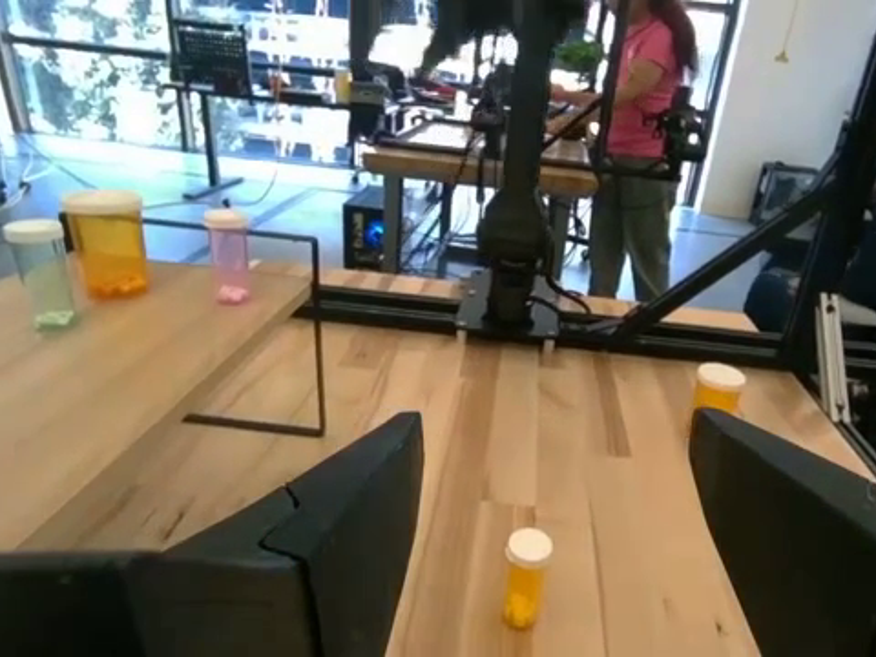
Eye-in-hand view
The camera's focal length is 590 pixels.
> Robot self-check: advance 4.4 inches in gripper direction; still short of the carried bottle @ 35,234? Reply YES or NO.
YES
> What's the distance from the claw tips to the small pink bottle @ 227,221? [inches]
14.0 inches
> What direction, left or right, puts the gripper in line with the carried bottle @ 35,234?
left
